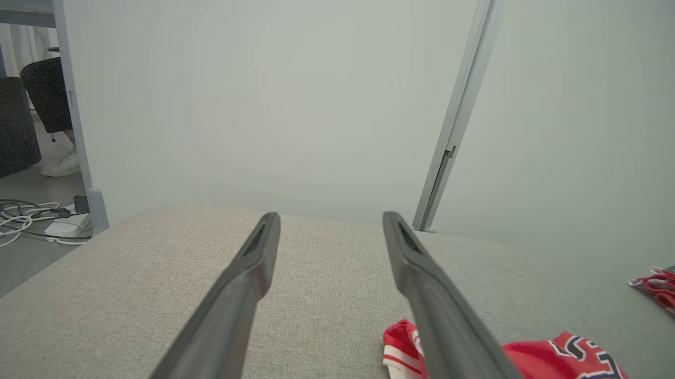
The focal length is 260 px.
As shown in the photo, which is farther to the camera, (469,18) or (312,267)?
(469,18)

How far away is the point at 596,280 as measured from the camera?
415mm

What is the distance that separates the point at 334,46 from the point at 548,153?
618mm

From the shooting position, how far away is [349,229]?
45.1 centimetres

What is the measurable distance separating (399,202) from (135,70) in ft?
2.444

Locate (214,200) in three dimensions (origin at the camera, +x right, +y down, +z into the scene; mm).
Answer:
(-344, 52, 733)

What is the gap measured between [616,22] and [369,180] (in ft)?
2.171

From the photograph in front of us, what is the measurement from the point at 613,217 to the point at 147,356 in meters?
1.110

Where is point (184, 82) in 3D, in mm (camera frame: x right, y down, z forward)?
(-361, -239, 611)

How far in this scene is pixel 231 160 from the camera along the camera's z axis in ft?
2.267

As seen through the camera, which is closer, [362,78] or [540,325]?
[540,325]

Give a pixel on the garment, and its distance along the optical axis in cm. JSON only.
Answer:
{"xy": [553, 360], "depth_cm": 20.5}

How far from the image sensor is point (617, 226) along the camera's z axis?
0.743 metres

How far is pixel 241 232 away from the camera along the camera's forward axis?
1.310ft

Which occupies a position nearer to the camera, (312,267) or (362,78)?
(312,267)

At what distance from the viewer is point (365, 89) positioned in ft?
2.040

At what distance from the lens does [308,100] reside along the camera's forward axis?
2.079 ft

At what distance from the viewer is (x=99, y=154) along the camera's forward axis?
2.218ft
